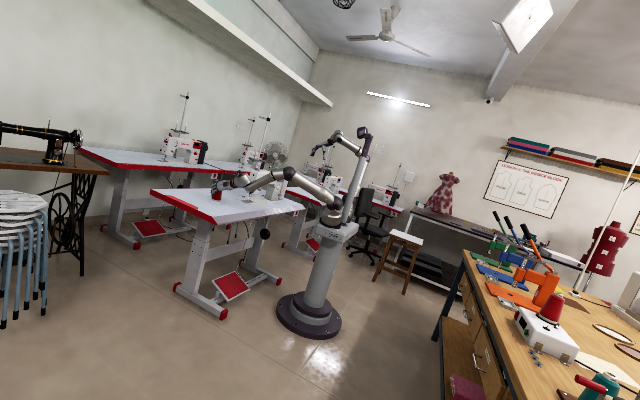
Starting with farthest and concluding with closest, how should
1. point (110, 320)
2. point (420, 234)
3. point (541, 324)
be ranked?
point (420, 234)
point (110, 320)
point (541, 324)

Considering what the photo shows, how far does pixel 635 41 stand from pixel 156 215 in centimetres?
509.1

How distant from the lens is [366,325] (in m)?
2.52

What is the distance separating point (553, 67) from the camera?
3.60 meters

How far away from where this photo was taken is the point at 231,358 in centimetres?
173.2

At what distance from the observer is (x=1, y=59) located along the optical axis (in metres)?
1.92

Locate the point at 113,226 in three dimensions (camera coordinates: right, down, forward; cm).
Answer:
(-187.2, 24.0, 268.7)

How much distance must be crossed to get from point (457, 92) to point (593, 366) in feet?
14.57

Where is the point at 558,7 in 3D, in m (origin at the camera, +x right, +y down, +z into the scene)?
(1.713, -1.382, 2.128)

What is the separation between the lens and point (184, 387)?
146.4cm

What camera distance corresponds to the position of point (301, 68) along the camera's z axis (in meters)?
5.23

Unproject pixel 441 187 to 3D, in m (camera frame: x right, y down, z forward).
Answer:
(1.855, -0.191, 4.525)

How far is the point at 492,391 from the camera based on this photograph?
1.00m

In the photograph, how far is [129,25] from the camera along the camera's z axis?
2.53 m

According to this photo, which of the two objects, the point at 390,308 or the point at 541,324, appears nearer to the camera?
the point at 541,324

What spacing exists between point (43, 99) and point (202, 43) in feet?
5.32

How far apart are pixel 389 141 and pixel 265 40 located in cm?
249.3

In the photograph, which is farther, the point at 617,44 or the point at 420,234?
the point at 420,234

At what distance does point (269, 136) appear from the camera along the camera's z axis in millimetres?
5025

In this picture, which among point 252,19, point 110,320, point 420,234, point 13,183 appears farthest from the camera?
point 420,234

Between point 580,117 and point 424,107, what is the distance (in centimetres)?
208.3

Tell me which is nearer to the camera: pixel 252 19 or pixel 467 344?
pixel 467 344

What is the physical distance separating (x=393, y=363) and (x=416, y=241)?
61.86 inches
